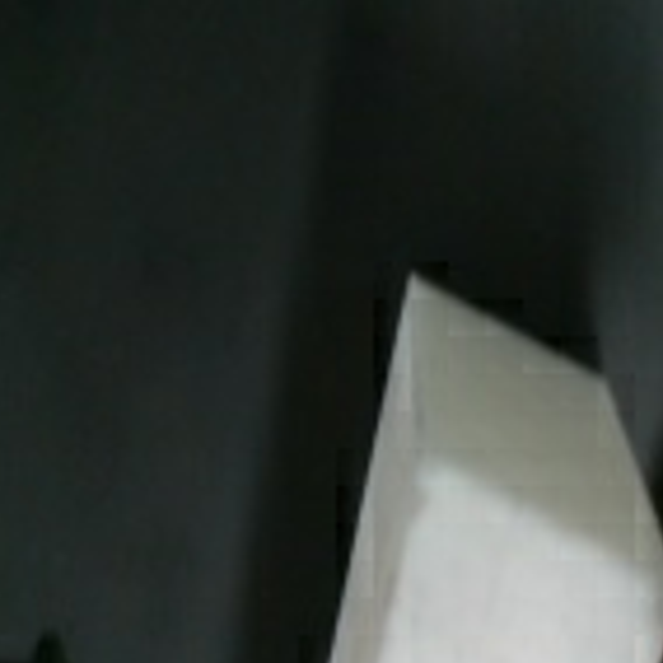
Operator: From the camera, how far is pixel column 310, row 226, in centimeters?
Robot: 10.7 centimetres
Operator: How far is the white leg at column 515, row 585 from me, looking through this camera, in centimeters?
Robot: 8.3 centimetres
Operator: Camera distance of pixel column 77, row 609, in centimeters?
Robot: 12.3 centimetres
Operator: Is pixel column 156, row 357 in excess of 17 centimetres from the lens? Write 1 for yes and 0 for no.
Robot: 0
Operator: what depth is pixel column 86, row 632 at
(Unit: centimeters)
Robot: 12.4 centimetres
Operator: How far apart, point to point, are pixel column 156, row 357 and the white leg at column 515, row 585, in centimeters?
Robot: 5.8 centimetres
